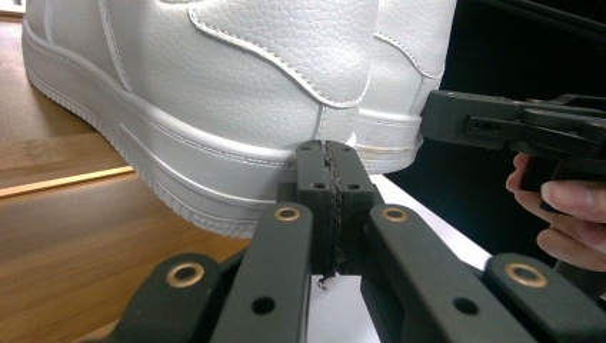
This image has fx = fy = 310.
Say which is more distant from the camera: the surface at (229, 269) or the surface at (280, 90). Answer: The surface at (280, 90), by depth.
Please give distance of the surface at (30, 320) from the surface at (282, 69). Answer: Approximately 28.7 cm.
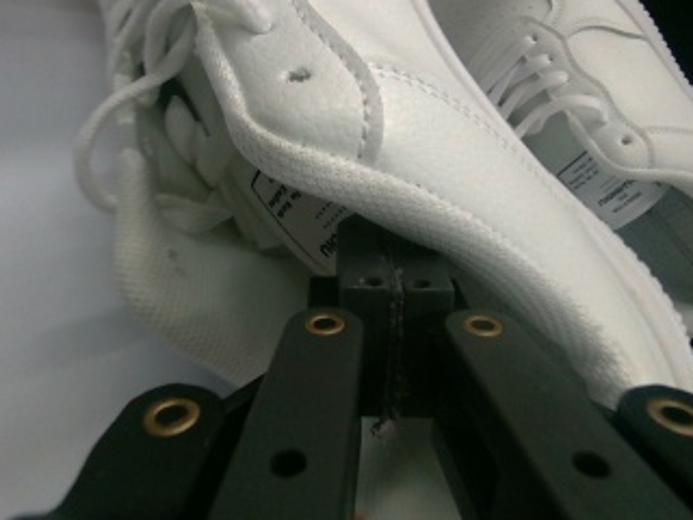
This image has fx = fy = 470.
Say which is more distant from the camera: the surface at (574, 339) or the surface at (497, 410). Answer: The surface at (574, 339), by depth.
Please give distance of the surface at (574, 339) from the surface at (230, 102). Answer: Approximately 8.1 cm.
